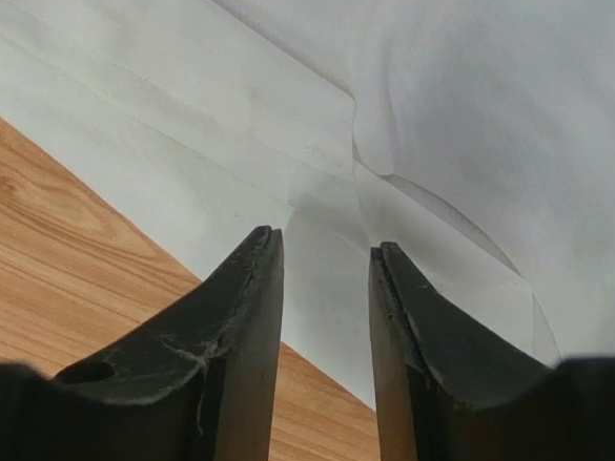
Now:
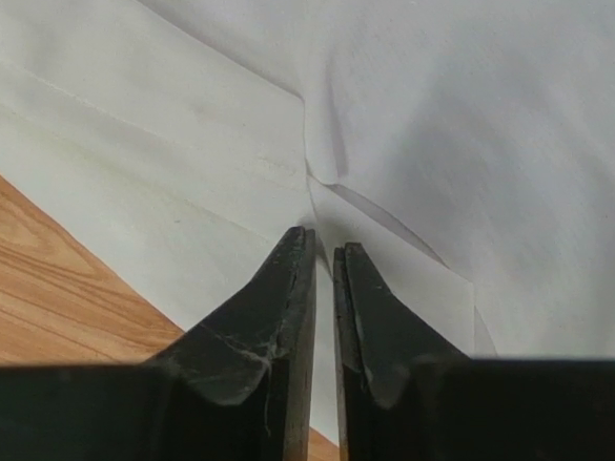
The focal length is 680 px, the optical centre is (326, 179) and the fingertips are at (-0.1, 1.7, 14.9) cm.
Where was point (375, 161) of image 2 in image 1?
[430, 150]
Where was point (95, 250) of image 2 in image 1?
[150, 234]
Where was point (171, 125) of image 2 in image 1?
[229, 112]
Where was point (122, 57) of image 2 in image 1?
[182, 48]
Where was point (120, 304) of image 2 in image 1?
[179, 285]
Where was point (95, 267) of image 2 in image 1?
[155, 249]
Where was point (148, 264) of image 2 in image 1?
[206, 247]
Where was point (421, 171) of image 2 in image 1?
[476, 160]
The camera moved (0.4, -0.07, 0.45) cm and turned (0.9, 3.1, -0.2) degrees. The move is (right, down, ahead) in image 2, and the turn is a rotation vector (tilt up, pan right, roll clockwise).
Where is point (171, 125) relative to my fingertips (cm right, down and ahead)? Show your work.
Same point in image 1: (229, 112)
Lens distortion: small
Without the rotation = (229, 112) rotated by (-0.9, -3.1, 0.2) degrees = (192, 122)
Parallax in x = 192 - 171 = 21 px
Pixels from centre = 192 - 326 = -134 px
Depth = (focal length * move right - pixels from centre * move ahead) / parallax = (680 * 0.4 - (-134) * 0.45) / 21 = (272 - (-60.3)) / 21 = 332.3 / 21 = 15.8 cm
Right of the camera = (x - centre x) * depth / focal length = (171 - 326) * 15.8 / 680 = -3.6 cm
Down from the camera = (y - centre y) * depth / focal length = (125 - 179) * 15.8 / 680 = -1.3 cm
Offset = (right, down, depth) - fingertips = (-3.6, -1.3, 15.8) - (-0.1, 1.7, 14.9) = (-3.5, -3.0, 0.9) cm
Would the fingertips close on that exact spot? no
